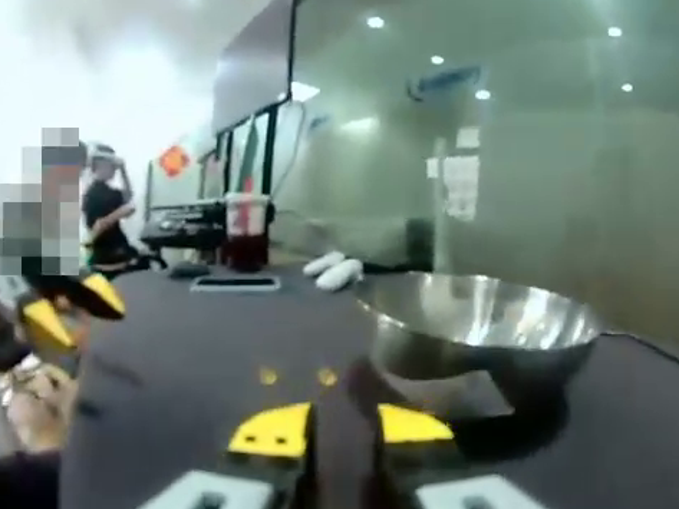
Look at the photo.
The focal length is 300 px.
From the lens, the red cup seen at (246,230) is about 66.4cm away.
From the lens, the bowl seen at (481,323) is about 25.9cm away.
From the lens, pixel (310,159) is about 125.2cm away.
